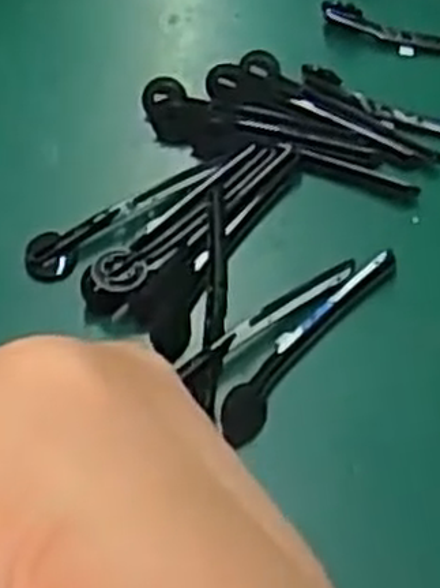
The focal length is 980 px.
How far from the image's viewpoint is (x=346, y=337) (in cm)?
28.6

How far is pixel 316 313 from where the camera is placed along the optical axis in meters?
0.286

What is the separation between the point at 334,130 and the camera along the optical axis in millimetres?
315

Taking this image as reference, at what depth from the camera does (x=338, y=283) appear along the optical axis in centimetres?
29.0

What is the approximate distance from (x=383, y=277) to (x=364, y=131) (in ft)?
0.172

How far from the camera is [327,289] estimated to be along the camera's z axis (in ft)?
0.947

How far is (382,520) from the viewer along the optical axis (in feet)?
0.867

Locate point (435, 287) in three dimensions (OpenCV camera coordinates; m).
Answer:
(0.065, -0.002, 0.296)

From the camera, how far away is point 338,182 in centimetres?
31.1

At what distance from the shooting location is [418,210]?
1.006 ft

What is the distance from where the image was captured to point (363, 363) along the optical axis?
0.284 metres

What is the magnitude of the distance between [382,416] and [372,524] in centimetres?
2.9

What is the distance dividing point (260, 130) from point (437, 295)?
3.03 inches

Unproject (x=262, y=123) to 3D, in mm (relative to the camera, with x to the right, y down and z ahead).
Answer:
(14, -56, 318)

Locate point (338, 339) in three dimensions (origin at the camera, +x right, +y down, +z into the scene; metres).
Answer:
(0.034, 0.012, 0.285)
